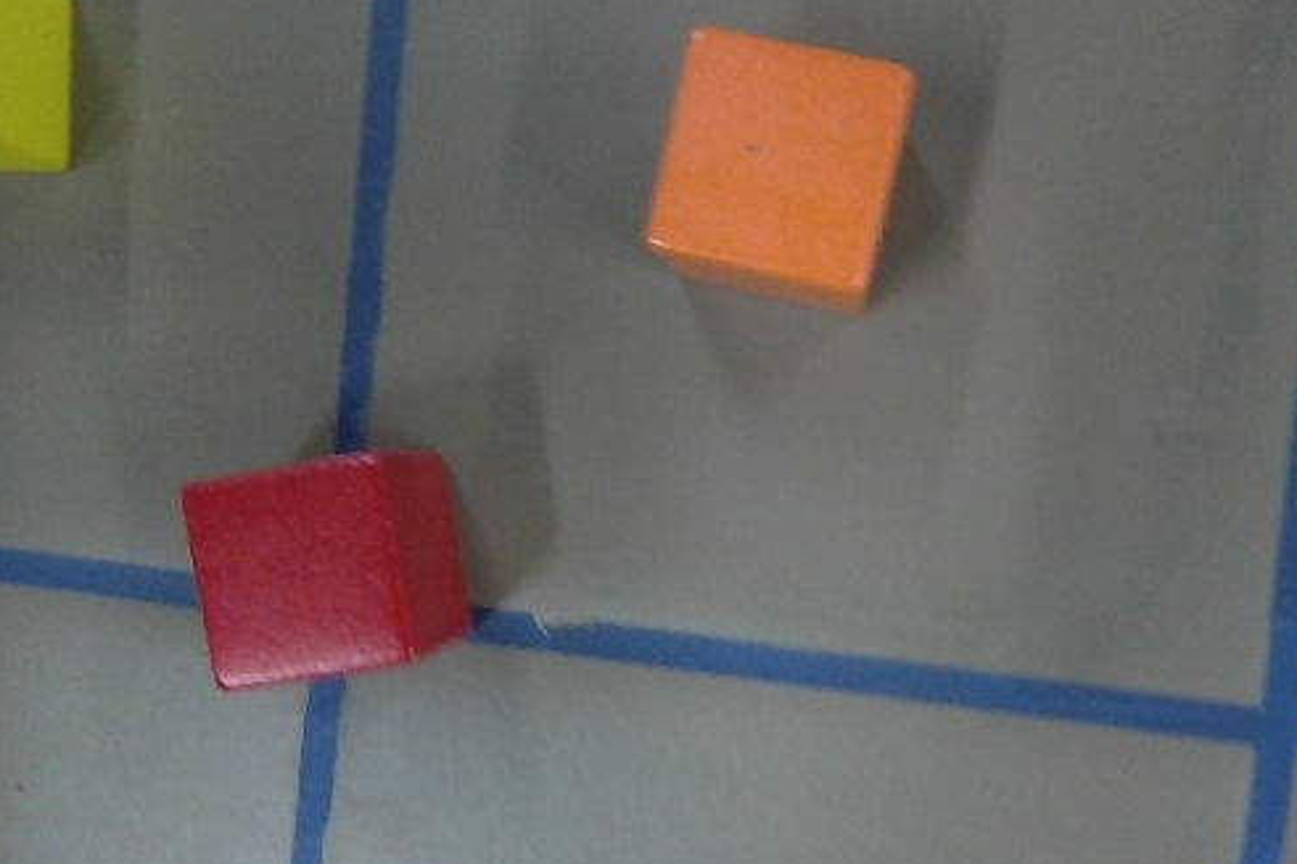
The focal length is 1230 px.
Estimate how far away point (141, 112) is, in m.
0.33
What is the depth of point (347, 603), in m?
0.28
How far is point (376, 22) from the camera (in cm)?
32.0
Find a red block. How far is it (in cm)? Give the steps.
Location: (328, 558)
Endpoints: (198, 591), (458, 542)
Apparent size = √((458 - 198)² + (591 - 542)²) = 265 px
Actual size ≈ 6.4 cm
Depth = focal length · actual size / apparent size = 1230 · 6.4 / 265 = 29.7 cm
